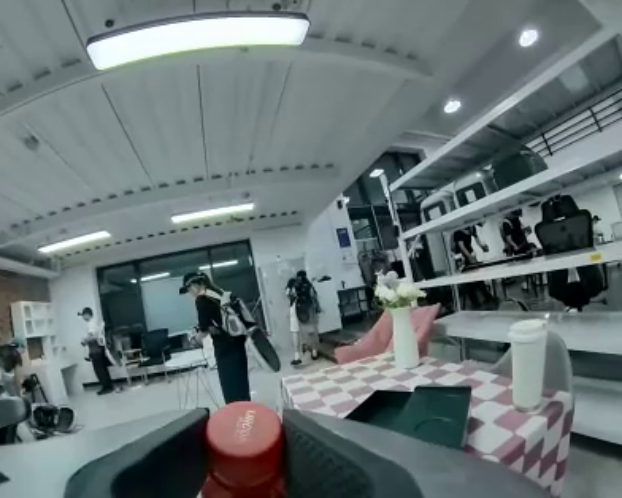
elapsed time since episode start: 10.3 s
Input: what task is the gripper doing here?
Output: gripping a red-capped object
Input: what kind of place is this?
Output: It's a large indoor workspace with a white ceiling, strip lights and metal shelving.
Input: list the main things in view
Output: A red-topped object, a vase of flowers, a white cup with a lid, a dark tray, a checkered tablecloth, chairs, shelves and several people.
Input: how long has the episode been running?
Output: 10.3 s
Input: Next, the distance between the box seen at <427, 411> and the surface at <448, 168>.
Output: 206 cm
